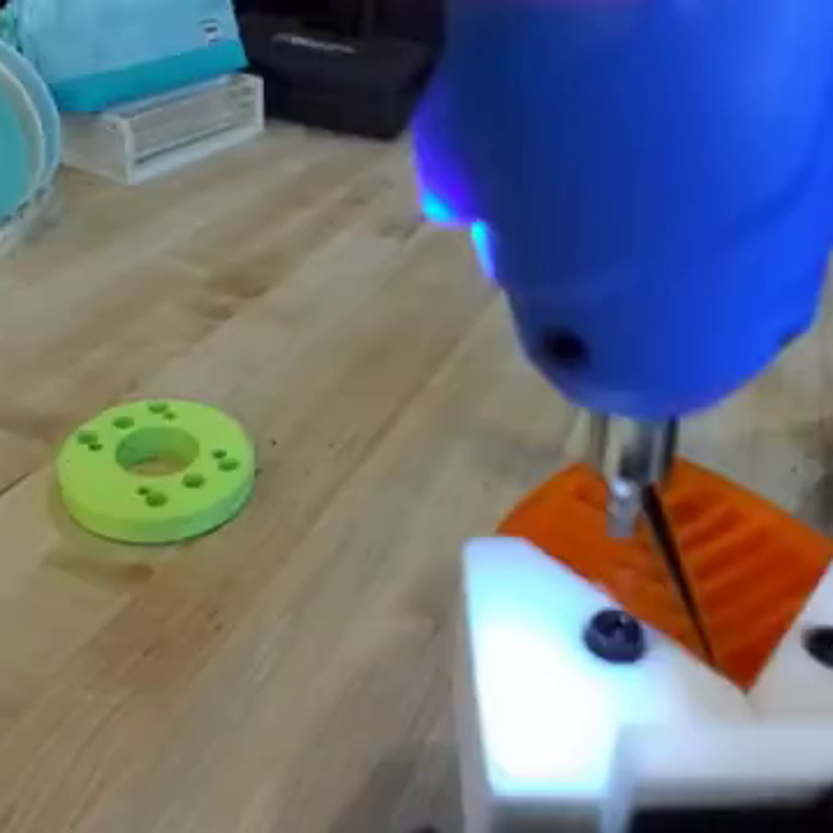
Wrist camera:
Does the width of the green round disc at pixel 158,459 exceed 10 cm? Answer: No.
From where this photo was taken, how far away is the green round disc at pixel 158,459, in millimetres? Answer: ~414 mm.
